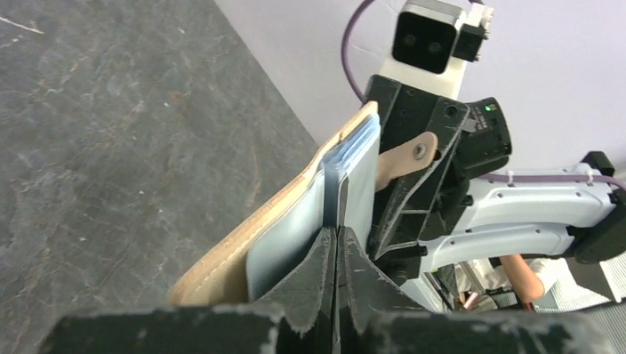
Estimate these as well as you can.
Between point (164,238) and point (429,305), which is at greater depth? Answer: point (429,305)
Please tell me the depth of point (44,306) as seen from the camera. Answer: 25.9 centimetres
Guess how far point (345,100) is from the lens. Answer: 72.5 centimetres
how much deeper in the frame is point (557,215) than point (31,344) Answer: 16.9 centimetres
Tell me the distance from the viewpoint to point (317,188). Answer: 13.1 centimetres
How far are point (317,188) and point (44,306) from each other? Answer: 23.2 centimetres
